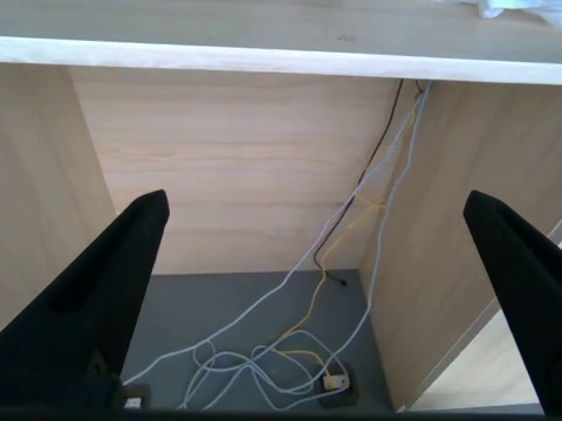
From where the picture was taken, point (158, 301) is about 120.7 centimeters away.
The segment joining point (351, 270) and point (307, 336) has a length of 28.3 centimeters.
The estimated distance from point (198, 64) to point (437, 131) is 63.7 centimeters.
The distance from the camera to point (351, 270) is 131.0 centimeters.
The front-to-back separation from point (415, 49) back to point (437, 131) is 48.1 centimeters.
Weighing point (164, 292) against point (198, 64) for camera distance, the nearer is point (198, 64).
